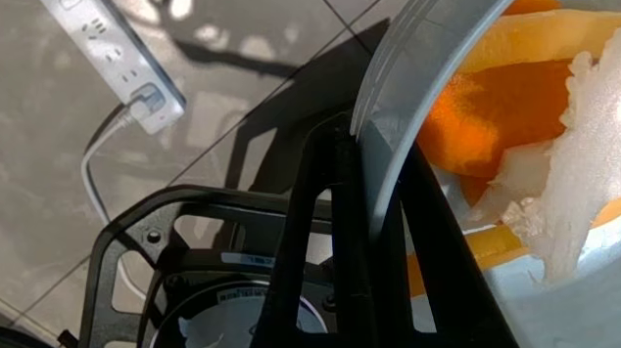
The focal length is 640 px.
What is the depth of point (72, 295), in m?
0.908
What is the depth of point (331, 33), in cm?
79.4
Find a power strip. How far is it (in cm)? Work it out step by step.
Location: (79, 6)
Edge pixels: (90, 62), (131, 29)
Apparent size = sqrt((131 - 90)**2 + (62 - 29)**2) = 53 px
Actual size ~ 6.1 cm
Depth = focal length * actual size / apparent size = 640 * 6.1 / 53 = 73.7 cm
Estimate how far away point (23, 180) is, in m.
0.819
